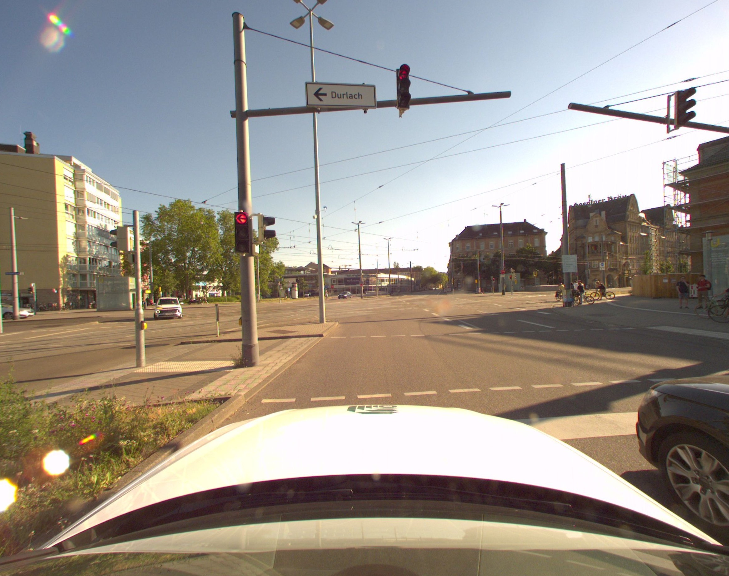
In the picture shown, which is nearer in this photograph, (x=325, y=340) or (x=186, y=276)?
(x=325, y=340)

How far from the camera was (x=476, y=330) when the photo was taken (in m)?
11.5

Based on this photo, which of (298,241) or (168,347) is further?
(298,241)

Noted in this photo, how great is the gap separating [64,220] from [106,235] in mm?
9592

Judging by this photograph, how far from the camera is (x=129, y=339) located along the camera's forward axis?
11.5m

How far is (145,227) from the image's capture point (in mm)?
56836

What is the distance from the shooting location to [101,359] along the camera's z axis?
8012mm

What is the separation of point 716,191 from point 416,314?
28.6m

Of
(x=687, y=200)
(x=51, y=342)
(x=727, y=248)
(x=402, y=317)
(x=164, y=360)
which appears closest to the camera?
(x=164, y=360)

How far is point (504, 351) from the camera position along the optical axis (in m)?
7.46

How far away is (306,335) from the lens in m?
10.3

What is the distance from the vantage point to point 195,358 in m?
7.50

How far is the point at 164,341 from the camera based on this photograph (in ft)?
35.2

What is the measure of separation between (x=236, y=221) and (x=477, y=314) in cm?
1559

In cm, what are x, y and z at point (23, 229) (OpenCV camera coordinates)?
(-4937, -846, 4474)

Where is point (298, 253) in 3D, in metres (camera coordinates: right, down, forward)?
(-6.34, -3.31, 29.45)

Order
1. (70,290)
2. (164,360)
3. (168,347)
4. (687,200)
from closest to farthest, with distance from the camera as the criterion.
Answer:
(164,360), (168,347), (687,200), (70,290)

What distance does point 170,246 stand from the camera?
58850 millimetres

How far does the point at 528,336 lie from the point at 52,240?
2496 inches

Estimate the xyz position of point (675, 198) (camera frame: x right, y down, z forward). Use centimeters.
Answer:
(2725, -776, 2619)

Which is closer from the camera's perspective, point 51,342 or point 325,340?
point 325,340

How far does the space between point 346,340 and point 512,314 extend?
490 inches

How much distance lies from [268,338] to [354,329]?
3.51 metres
